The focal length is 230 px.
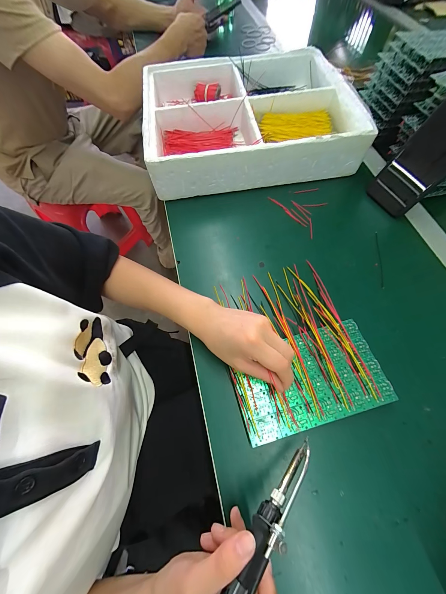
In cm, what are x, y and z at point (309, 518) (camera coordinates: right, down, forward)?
(8.6, 22.3, 23.3)

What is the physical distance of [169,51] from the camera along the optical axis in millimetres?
594

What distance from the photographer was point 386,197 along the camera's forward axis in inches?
15.62

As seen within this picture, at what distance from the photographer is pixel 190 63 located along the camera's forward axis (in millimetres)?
508

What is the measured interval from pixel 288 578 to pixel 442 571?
0.466 ft

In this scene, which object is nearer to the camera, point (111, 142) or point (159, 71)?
point (159, 71)

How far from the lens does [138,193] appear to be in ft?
2.472

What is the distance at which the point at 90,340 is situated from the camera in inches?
9.17

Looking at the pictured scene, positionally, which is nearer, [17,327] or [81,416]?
[17,327]

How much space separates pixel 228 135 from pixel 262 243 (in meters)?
0.249

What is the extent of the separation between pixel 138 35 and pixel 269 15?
1.016 meters

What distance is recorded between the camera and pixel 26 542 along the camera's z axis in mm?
150

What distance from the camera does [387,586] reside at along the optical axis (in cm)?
21.0

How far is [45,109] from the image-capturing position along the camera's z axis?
0.727 m

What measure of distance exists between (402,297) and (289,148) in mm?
284

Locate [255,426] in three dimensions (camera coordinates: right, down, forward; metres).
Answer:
(0.036, 0.145, 0.259)

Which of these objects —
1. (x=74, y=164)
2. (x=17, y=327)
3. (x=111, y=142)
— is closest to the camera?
(x=17, y=327)

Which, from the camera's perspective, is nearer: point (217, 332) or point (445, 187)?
point (217, 332)

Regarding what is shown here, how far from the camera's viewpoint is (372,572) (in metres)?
0.216

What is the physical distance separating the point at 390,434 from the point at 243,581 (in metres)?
0.205

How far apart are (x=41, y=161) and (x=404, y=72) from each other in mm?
932

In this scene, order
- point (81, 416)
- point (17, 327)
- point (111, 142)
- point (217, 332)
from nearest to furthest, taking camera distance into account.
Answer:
point (17, 327) < point (81, 416) < point (217, 332) < point (111, 142)

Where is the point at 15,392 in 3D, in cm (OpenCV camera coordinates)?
(-14.5, 6.7, 16.2)
